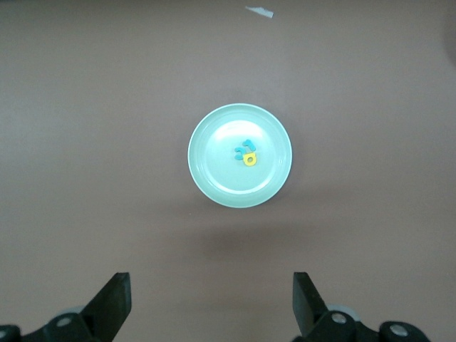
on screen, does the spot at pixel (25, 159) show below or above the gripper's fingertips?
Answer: Above.
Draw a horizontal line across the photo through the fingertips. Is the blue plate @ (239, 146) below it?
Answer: No.
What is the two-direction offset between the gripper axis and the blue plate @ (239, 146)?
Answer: Right by 2.8 centimeters; up by 8.3 centimeters.
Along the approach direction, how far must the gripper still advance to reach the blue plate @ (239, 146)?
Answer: 38.5 centimeters.
